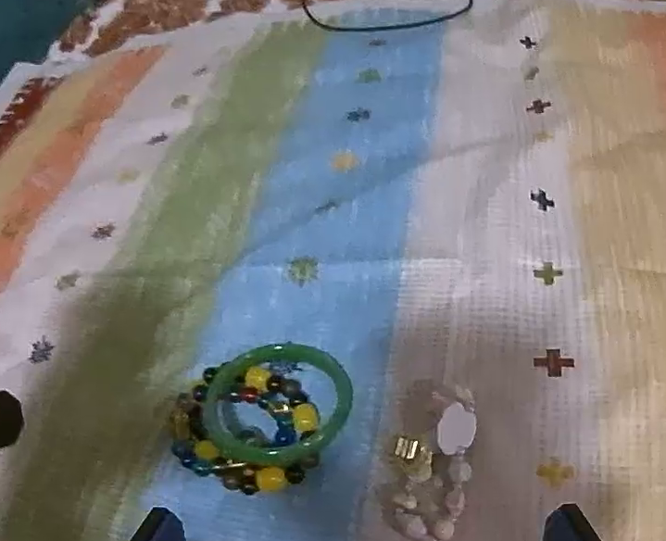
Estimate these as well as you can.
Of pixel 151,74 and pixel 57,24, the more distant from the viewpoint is pixel 57,24.
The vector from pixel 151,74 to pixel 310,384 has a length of 0.48 m.
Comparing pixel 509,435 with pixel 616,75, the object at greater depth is pixel 616,75.
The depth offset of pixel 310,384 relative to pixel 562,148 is -0.07 m.
